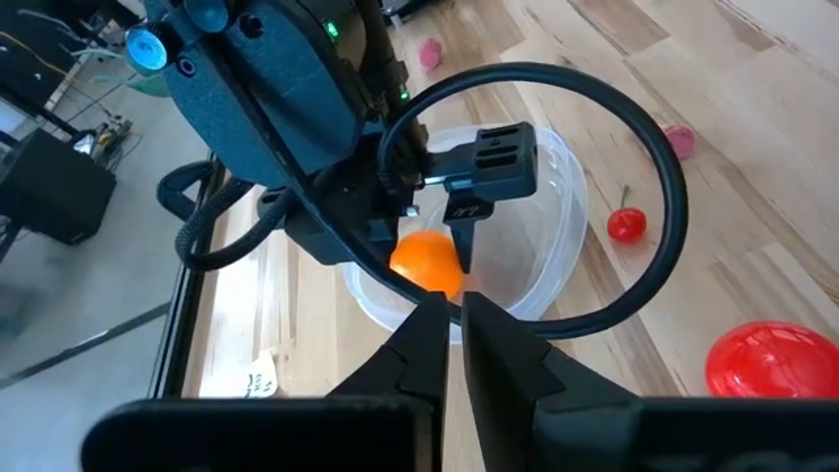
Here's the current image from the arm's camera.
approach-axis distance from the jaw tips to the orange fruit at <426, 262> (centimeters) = 15
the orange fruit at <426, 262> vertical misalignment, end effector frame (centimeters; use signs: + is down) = 5
